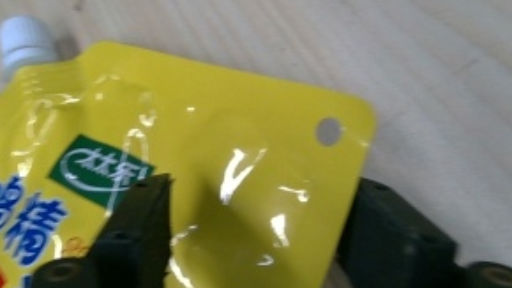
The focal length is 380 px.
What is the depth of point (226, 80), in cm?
11.8
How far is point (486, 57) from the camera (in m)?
0.114
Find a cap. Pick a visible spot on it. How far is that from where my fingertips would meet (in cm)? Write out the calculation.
Where the fingertips would meet: pixel (248, 204), depth ≈ 11.2 cm
Cap: pixel (25, 41), depth ≈ 14.0 cm
Ahead = object depth - fingertip depth = 14.0 - 11.2 = 2.8 cm
Right of the fingertips ≈ -8.0 cm
Down from the fingertips ≈ -5.8 cm
Distance = √(ahead² + right² + down²) = √(2.8² + (-8.0)² + (-5.8)²) = 10.3 cm
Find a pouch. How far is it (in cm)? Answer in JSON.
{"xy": [242, 131], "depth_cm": 10.1}
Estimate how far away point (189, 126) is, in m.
0.121
